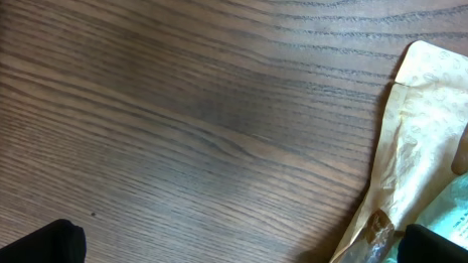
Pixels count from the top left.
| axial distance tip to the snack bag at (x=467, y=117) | 101 millimeters |
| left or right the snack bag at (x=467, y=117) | Right |
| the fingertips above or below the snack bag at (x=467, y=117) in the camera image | Below |
